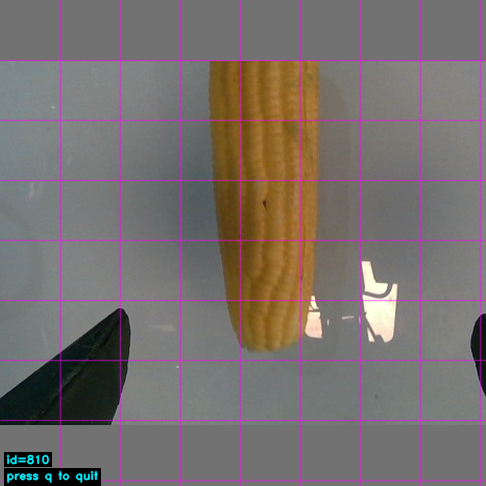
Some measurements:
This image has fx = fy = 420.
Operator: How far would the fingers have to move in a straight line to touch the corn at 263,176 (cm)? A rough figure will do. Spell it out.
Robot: Nine centimetres
